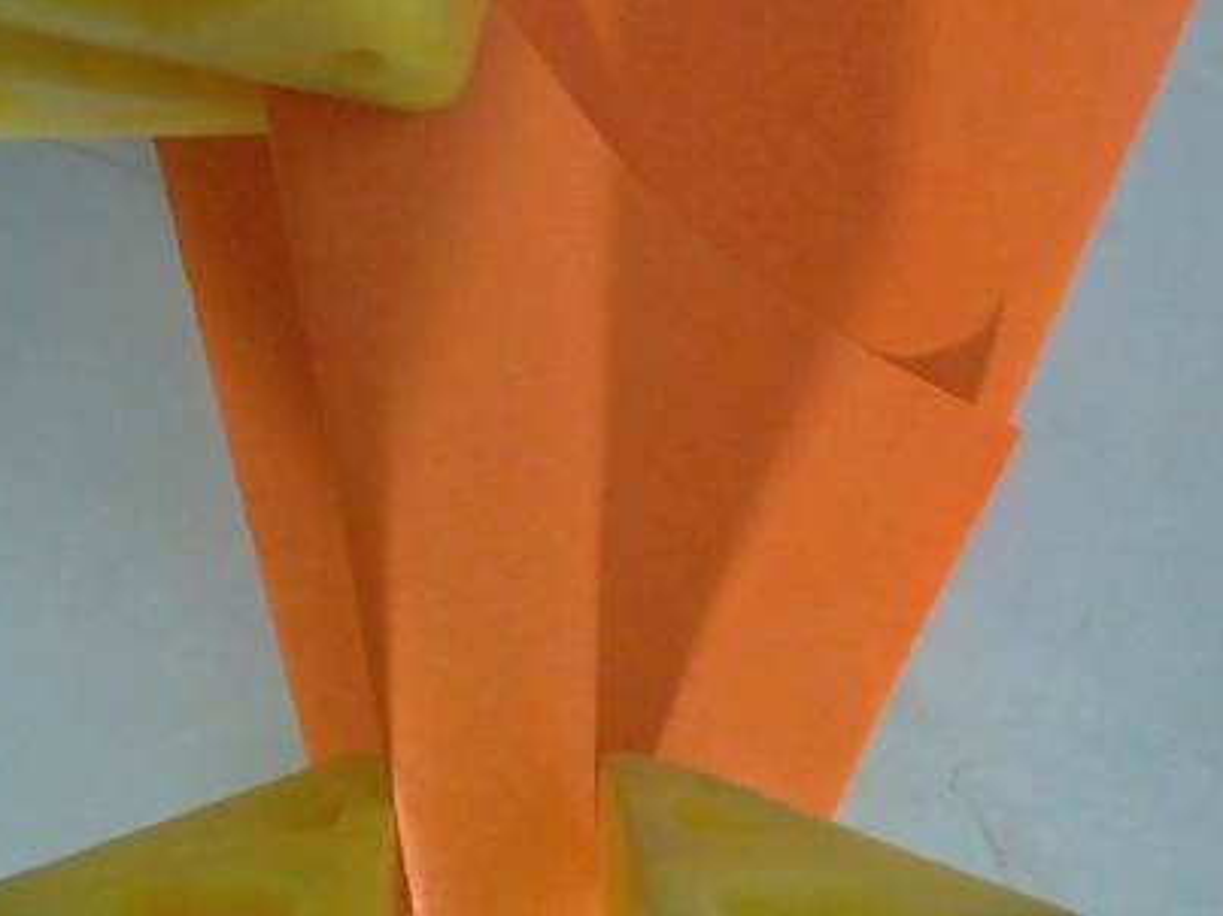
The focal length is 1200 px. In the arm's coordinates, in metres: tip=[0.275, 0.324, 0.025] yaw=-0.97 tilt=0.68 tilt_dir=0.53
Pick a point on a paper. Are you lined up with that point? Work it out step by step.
Paper: at (741, 262)
Where the gripper would land, going straight down: (509, 811)
Error right in the image ≈ 0.021 m
Error up in the image ≈ 0.048 m
Image right, in the arm's axes = (cos(yaw), sin(yaw)) = (cos(-0.97), sin(-0.97)) = (0.565, -0.825)
Image up, in the arm's axes = (-sin(yaw), cos(yaw)) = (0.825, 0.565)
Move = error right * image right + error up * image up = 0.021 * (0.565, -0.825) + 0.048 * (0.825, 0.565) = (0.051, 0.010) m
Goal = tip + move = (0.275, 0.324) + (0.051, 0.010) = (0.326, 0.334) m
Length of the move = sqrt(0.051^2 + 0.010^2) = 0.052 m
Lined up (within 0.02 m)? 0.052 >= 0.02, so no
